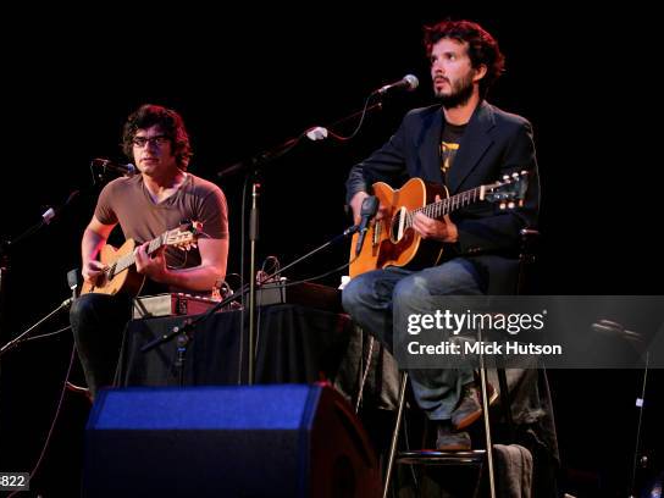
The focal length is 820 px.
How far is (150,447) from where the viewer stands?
7.66 feet

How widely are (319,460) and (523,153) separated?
1876 mm

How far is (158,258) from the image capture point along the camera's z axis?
175 inches

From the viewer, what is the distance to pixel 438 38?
381 cm

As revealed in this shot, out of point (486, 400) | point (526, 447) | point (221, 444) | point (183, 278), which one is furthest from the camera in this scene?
point (183, 278)

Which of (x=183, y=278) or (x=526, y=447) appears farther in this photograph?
(x=183, y=278)

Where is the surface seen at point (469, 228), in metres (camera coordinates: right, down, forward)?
(0.56, -0.08, 3.36)

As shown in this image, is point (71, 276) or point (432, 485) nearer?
point (432, 485)

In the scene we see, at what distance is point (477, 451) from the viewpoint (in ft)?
9.87

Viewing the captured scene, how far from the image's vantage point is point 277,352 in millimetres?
3614

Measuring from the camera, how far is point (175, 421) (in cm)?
234

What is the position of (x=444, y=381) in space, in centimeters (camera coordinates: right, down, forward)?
(43, 51, 317)

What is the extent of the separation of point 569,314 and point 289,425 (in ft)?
9.23

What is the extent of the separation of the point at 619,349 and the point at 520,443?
1346mm

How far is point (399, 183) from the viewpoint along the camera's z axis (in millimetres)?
4515

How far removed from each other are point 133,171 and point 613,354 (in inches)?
114

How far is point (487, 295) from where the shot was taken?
3331 mm

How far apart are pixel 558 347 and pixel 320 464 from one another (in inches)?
108

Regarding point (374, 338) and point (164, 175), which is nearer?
point (374, 338)

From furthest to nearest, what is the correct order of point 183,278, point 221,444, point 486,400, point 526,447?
1. point 183,278
2. point 526,447
3. point 486,400
4. point 221,444

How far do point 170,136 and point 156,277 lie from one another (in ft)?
3.01

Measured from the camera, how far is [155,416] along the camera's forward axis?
93.7 inches

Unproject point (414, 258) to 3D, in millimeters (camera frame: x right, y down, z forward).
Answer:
(353, 39, 3520)
